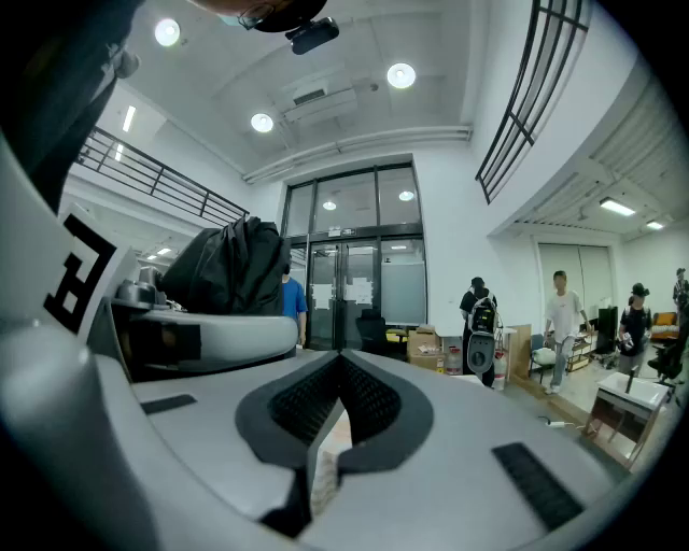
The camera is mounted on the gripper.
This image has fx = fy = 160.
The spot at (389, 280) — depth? 3.09 metres.
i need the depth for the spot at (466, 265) 2.36 metres.
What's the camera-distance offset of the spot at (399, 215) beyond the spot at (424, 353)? 1.19 metres.
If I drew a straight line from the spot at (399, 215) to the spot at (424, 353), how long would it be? 2.61 metres.
